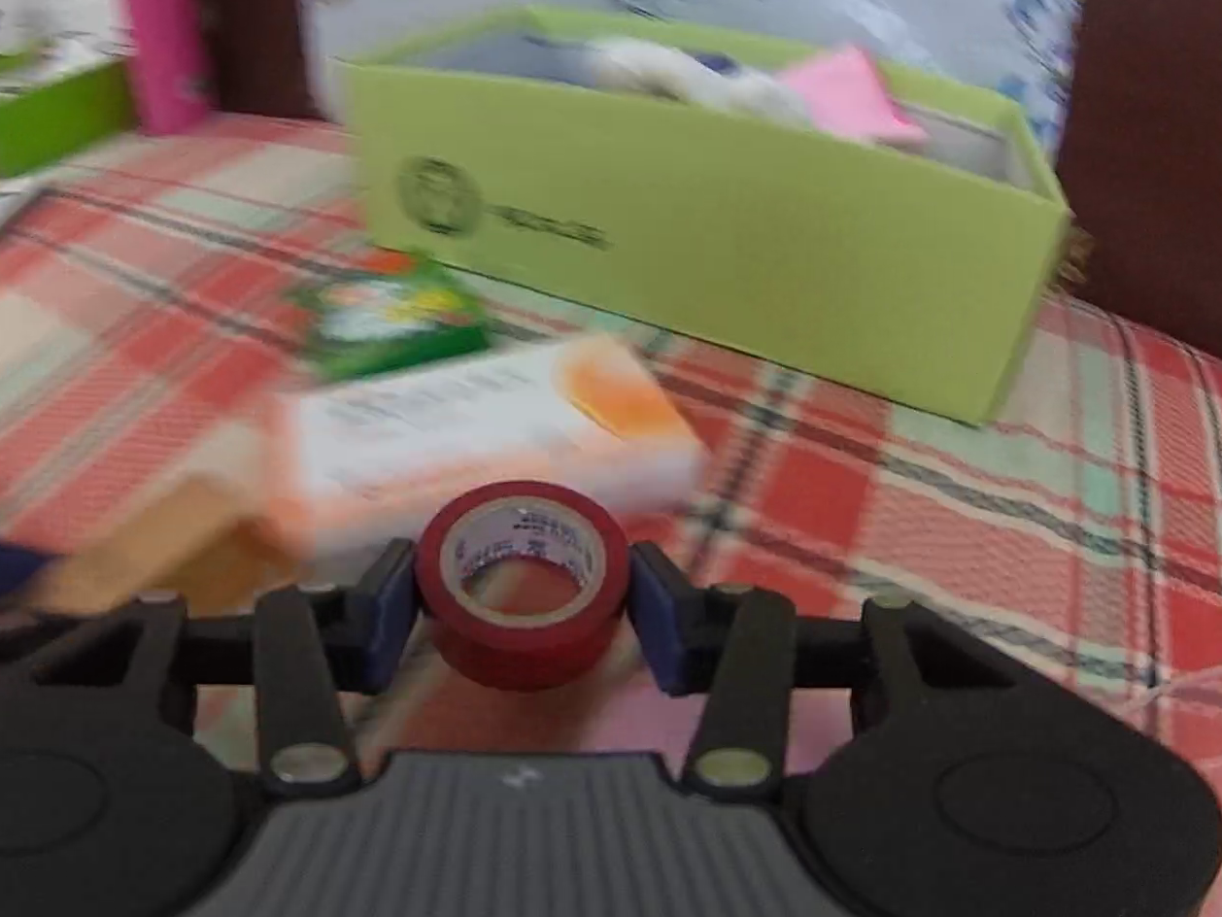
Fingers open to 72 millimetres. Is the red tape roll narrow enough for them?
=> Yep.
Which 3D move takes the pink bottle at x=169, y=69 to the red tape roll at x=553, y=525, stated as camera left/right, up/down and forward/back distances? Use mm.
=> Right by 289 millimetres, down by 279 millimetres, back by 361 millimetres.
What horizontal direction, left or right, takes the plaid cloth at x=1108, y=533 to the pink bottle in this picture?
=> Left.
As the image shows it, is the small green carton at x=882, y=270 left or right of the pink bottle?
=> Right.
